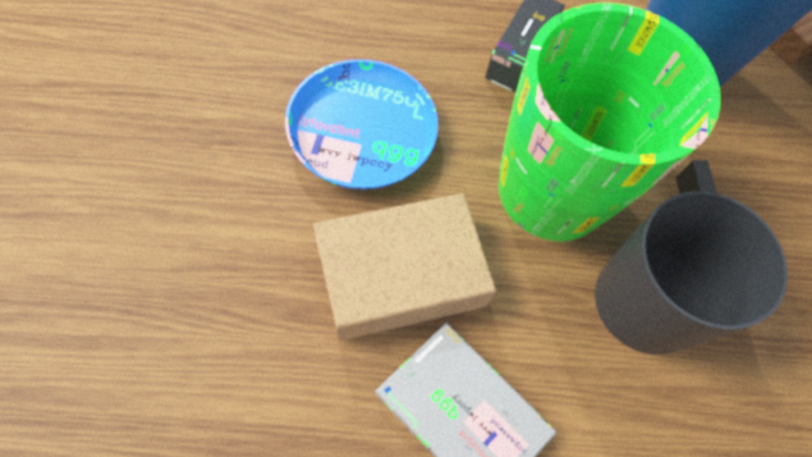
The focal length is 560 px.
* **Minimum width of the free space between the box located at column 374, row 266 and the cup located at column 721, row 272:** 5.2 centimeters
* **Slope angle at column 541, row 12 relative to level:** 0 deg
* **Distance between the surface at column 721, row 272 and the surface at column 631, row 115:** 8.3 centimeters
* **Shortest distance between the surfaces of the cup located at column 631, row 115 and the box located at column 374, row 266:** 2.1 centimeters
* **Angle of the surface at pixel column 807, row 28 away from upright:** 89 deg
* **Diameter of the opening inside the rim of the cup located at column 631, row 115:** 6.7 centimeters
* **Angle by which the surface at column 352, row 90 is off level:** 0 deg
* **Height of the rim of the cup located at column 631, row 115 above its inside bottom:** 8.3 centimeters
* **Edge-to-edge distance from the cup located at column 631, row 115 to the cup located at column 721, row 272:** 0.8 centimeters
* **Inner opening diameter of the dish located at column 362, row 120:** 7.4 centimeters
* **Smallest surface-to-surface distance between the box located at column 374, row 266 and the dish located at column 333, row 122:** 1.8 centimeters
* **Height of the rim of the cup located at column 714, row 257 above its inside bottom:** 4.9 centimeters
